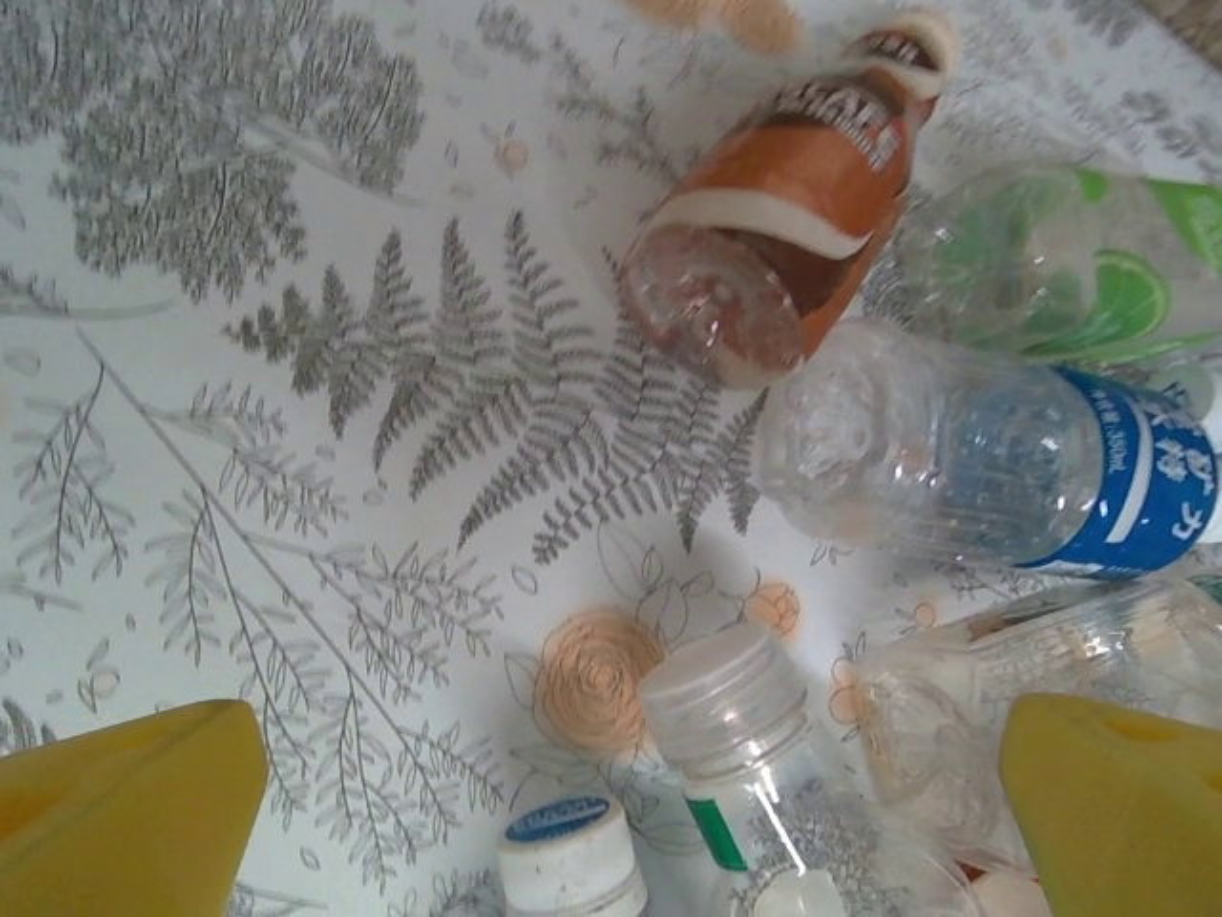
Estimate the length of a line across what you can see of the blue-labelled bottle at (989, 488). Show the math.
Real size ≈ 6.1 cm
Endpoints: (976, 563), (1013, 356)
Apparent size = √((1013 - 976)² + (563 - 356)²) = 210 px
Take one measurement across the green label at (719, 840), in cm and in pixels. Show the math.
Real size ≈ 1.9 cm
Endpoints: (701, 801), (734, 870)
Apparent size = √((734 - 701)² + (870 - 801)²) = 76 px
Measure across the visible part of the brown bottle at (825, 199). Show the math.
Real size ≈ 5.1 cm
Endpoints: (733, 130), (883, 243)
Apparent size = √((883 - 733)² + (243 - 130)²) = 188 px
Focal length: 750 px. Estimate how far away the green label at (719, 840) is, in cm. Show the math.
Distance = focal length · real size / apparent size = 750 · 1.9 / 76 = 18.8 cm
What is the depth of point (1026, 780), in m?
0.090
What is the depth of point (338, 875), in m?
0.178
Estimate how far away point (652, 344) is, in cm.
23.1
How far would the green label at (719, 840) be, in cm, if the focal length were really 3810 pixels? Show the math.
Distance = focal length · real size / apparent size = 3810 · 1.9 / 76 = 95.2 cm
